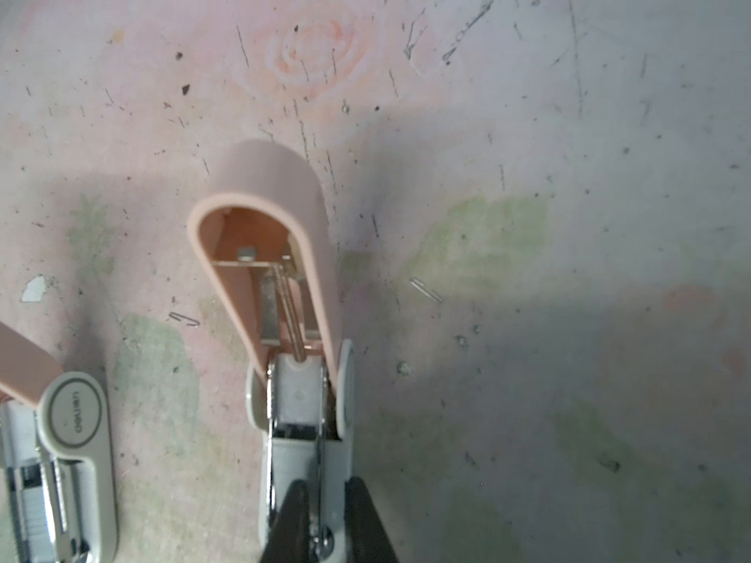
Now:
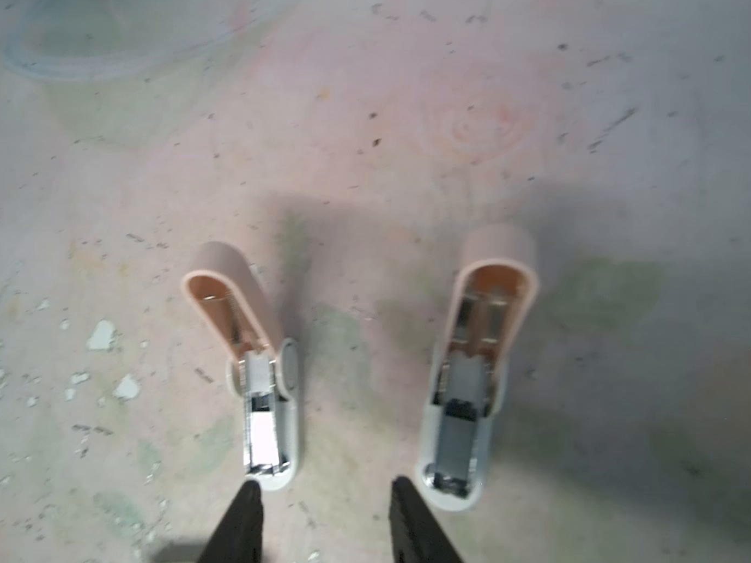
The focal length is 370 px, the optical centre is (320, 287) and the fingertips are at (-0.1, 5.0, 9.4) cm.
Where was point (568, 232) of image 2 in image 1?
[427, 170]
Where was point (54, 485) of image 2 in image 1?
out of view
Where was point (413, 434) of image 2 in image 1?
[257, 477]
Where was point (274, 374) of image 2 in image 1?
[37, 430]
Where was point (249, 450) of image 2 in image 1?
[20, 549]
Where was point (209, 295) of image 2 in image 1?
out of view
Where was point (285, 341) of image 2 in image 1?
[62, 378]
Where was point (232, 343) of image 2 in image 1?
out of view
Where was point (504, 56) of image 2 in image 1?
out of view
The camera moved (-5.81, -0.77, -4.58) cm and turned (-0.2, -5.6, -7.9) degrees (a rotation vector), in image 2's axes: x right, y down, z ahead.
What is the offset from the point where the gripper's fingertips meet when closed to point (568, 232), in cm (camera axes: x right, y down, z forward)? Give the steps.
Match in image 1: (427, 170)
Lens distortion: small
Corrected for the turn = (427, 170) rotated by (0.2, 5.6, 7.9) degrees = (483, 183)
Parallax in x = 483 − 568 = -85 px
Pixels from centre = 483 − 320 = 163 px
Depth = (focal length × move right − pixels from centre × move ahead) ÷ parallax = (370 × (-5.81) − 163 × (-4.58)) ÷ (-85) = (-2149.7 − (-746.54)) ÷ (-85) = -1403.16 ÷ (-85) = 16.5 cm
Right of the camera ≈ 11.0 cm
Down from the camera ≈ -2.3 cm
Offset = (right, down, depth) − fingertips = (11.0, -2.3, 16.5) − (-0.1, 5.0, 9.4) = (11.1, -7.3, 7.1) cm
Between the fingers? no
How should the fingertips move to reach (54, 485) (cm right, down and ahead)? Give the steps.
Match in image 1: out of view, so can't triangulate
Depth ≈ 21.5 cm
Right of the camera ≈ -15.6 cm
Down from the camera ≈ 10.8 cm
Offset = (right, down, depth) − fingertips = (-15.6, 10.8, 21.5) − (-0.1, 5.0, 9.4) = (-15.5, 5.8, 12.1) cm
Between the fingers? no
